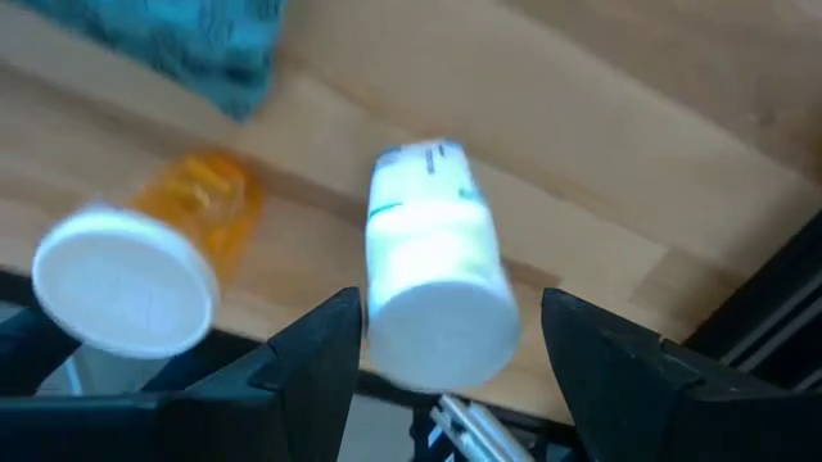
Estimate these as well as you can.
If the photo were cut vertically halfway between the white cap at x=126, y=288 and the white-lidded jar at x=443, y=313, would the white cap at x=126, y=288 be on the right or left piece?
Left
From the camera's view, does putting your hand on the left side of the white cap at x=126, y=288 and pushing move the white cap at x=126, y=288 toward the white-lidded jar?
Yes
